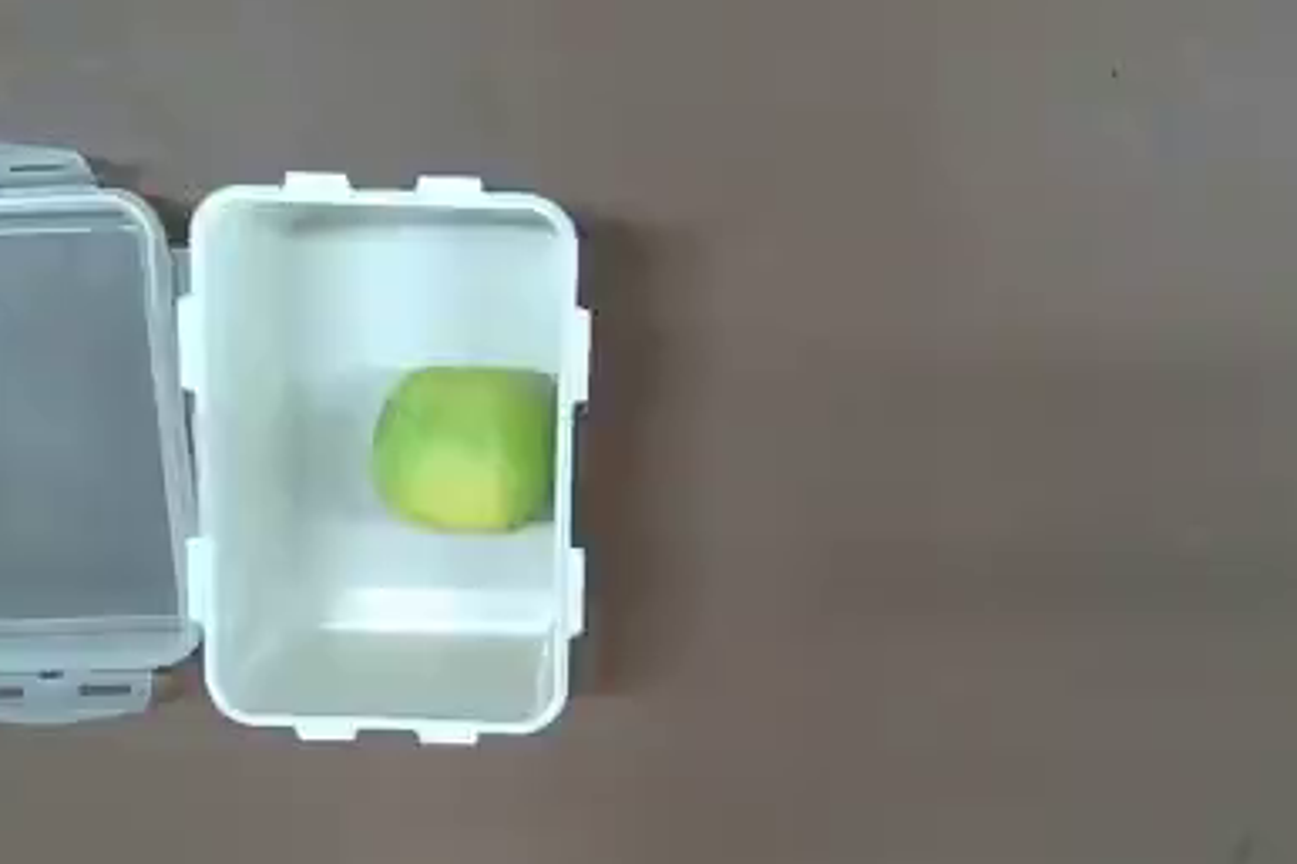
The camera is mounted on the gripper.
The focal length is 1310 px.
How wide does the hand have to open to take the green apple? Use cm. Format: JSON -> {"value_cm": 7.4}
